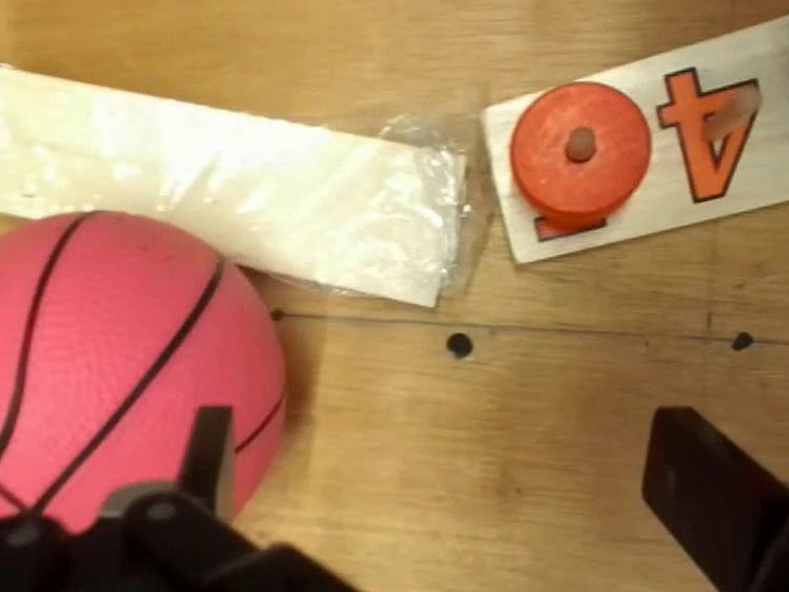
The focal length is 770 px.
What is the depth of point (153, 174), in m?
0.276
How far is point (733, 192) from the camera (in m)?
0.237
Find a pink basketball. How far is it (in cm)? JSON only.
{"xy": [95, 330], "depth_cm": 19.9}
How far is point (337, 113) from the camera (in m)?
0.283
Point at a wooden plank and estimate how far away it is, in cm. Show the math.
Pixel: (788, 170)
Edge pixels: (720, 37), (768, 204)
Span in pixels = sqrt((768 - 720)^2 + (204 - 37)^2) = 174 px
True span ≈ 5.3 cm
Distance = focal length * true span / span in pixels = 770 * 5.3 / 174 = 23.5 cm
